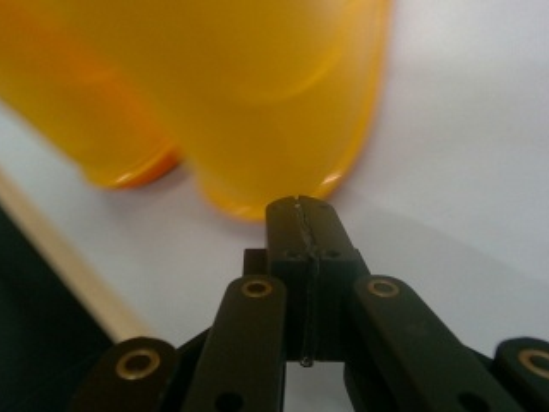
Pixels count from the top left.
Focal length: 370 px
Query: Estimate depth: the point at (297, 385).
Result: About 111 mm.
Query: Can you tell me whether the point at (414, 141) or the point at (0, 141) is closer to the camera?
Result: The point at (414, 141).
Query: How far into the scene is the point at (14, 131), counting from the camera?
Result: About 239 mm.
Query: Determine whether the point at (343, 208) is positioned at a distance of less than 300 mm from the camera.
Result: Yes.
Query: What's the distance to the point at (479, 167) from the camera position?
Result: About 124 mm.
